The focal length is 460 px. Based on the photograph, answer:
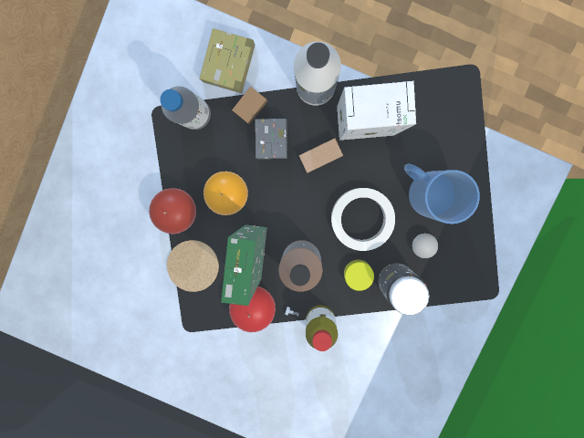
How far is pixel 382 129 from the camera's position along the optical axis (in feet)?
2.16

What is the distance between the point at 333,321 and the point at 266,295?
0.12 meters

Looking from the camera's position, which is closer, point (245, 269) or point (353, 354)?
point (245, 269)

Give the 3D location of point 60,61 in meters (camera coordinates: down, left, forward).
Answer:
(-0.305, 0.448, 0.893)

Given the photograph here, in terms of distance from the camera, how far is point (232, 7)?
4.835ft

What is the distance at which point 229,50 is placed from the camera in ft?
2.51

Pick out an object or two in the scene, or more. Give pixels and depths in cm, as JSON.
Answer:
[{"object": "box", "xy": [271, 139], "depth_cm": 76.7}, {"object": "coaster", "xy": [192, 265], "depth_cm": 82.4}, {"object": "bottle", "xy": [317, 72], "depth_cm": 62.3}]

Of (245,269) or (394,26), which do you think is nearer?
(245,269)

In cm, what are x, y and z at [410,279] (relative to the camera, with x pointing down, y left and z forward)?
(9.2, -18.0, 70.0)

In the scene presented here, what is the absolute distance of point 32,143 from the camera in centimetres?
91.5

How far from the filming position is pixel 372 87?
624mm

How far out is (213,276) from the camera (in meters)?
0.82

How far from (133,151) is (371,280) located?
1.560ft

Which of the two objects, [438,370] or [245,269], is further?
[438,370]

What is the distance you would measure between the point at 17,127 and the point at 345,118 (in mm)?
618

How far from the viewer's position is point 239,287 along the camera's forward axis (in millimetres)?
647

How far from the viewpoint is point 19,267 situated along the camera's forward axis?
84.2 cm

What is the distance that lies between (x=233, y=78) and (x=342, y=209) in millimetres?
287
